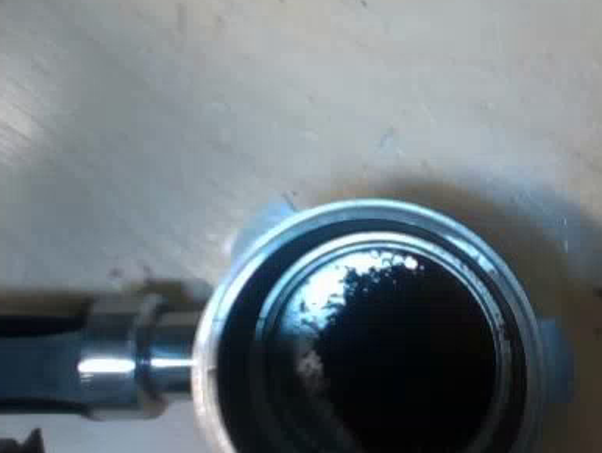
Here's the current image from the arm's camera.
**Find the distance between the steel collar @ (120, 355) and the camera. Tell me briefly.**
It's about 184 millimeters away.

**Find the distance between the spot at (498, 180) and the camera. Tell me briefly.**
It's about 187 millimeters away.

**Find the distance between the spot at (102, 391) and the camera. Tell me briefly.**
It's about 186 millimeters away.

**Find the distance between the spot at (474, 166) and the camera. Tell me briefly.**
It's about 188 millimeters away.

**Find the distance between the spot at (81, 369) and the camera. Tell me briefly.**
It's about 186 millimeters away.

